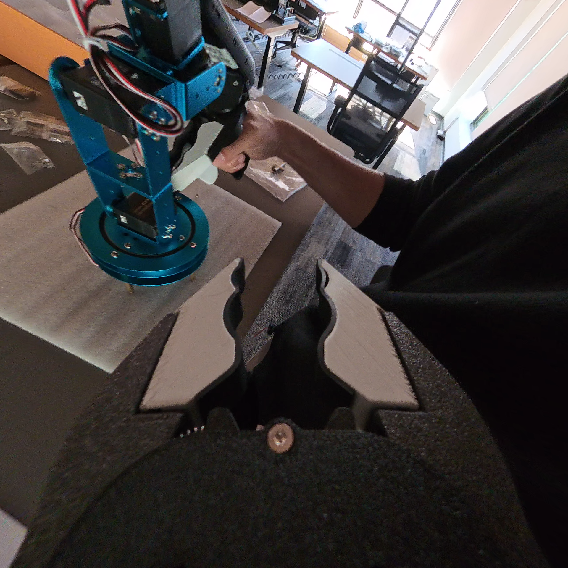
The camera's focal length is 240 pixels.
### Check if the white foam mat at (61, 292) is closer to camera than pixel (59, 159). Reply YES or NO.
YES

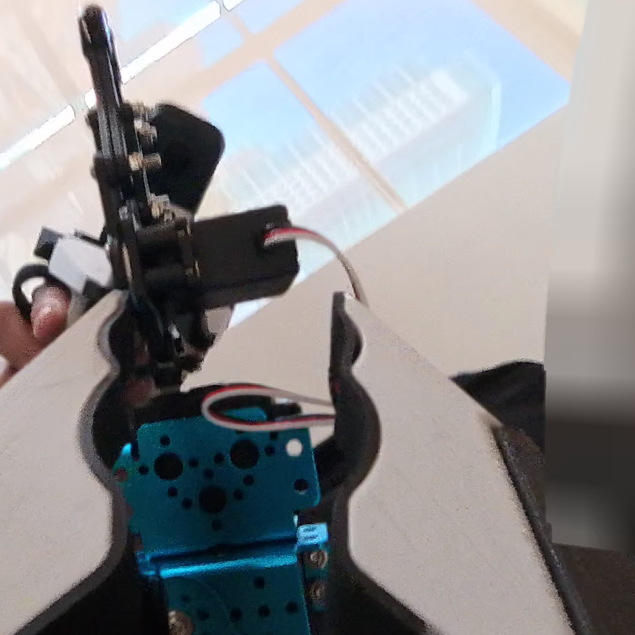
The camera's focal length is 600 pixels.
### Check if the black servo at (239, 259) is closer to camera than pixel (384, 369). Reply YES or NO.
NO

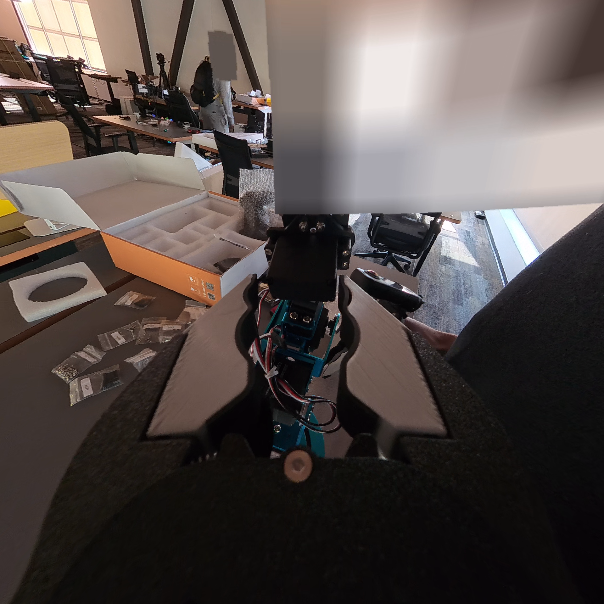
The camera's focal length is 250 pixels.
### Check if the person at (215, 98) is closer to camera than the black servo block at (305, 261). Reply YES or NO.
NO

